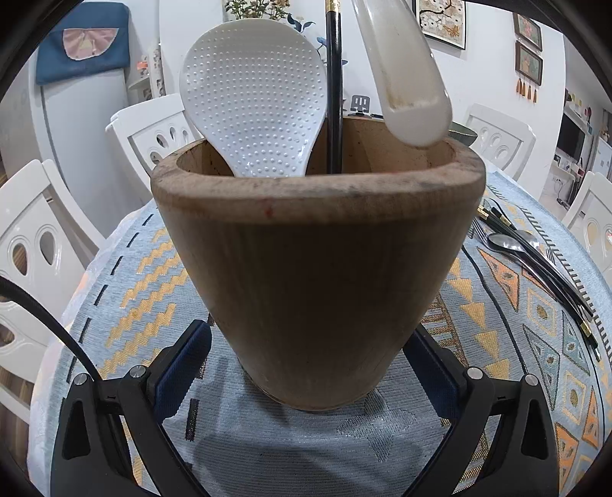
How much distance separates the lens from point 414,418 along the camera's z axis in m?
0.099

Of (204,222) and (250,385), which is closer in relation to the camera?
(204,222)

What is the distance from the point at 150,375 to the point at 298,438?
8.3 cm

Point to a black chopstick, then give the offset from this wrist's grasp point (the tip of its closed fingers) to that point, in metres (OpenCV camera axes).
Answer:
(334, 96), offset (0.013, -0.098, -0.053)

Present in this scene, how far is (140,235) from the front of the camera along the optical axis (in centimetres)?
22.2

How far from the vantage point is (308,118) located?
0.081 m

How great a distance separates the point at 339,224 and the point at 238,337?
0.156 feet

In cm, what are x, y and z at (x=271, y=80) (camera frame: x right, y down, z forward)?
(-1.3, -6.9, 7.3)

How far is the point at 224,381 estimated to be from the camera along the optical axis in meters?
0.121

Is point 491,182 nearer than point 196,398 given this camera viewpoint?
No

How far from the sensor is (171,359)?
7.4 centimetres

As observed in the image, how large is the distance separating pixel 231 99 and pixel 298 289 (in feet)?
0.257

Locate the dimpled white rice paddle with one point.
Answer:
[256, 103]

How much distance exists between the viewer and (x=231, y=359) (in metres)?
0.133

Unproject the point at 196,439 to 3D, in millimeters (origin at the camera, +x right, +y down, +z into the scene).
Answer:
(-60, 103, 91)

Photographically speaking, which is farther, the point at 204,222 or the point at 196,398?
the point at 196,398

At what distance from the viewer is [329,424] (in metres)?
0.103

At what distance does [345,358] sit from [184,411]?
0.112 meters

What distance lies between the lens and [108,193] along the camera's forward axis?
56.9 cm
